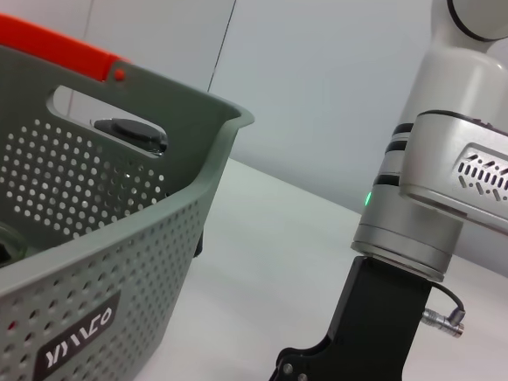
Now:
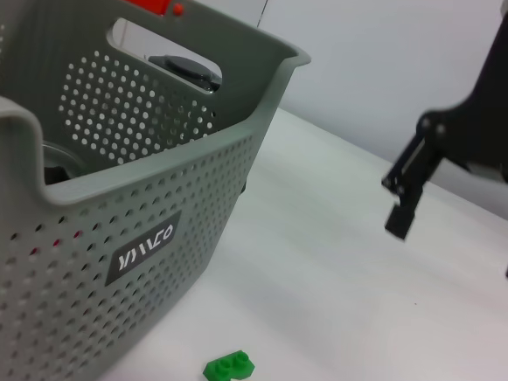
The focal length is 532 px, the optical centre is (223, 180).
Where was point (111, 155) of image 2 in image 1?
[56, 226]
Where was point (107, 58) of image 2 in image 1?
[48, 126]
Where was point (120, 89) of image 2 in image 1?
[63, 157]
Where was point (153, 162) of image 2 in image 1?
[80, 246]
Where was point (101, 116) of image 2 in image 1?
[44, 186]
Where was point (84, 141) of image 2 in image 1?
[27, 212]
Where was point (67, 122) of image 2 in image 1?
[9, 194]
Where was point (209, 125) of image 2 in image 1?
[157, 189]
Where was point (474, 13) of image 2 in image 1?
[417, 62]
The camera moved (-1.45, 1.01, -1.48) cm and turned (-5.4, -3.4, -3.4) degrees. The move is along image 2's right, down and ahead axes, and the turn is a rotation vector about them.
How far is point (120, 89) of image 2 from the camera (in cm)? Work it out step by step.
In image 1: (63, 157)
Lens distortion: small
Without the rotation = (63, 157) rotated by (5.4, 3.4, 3.4) degrees = (99, 99)
Disparity in x = 99 - 120 = -21 px
Pixels from centre = 99 - 223 = -124 px
Depth = (focal length * move right - pixels from centre * move ahead) / disparity = (532 * (-1.45) - (-124) * (-1.48)) / (-21) = (-771.4 - 183.52) / (-21) = -954.92 / (-21) = 45.5 cm
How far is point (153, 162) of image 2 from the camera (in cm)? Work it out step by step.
In image 1: (80, 246)
Lens distortion: small
Without the rotation = (80, 246) rotated by (5.4, 3.4, 3.4) degrees = (112, 188)
Disparity in x = 112 - 153 = -41 px
Pixels from centre = 112 - 223 = -111 px
Depth = (focal length * move right - pixels from centre * move ahead) / disparity = (532 * (-1.45) - (-111) * (-1.48)) / (-41) = (-771.4 - 164.28) / (-41) = -935.68 / (-41) = 22.8 cm
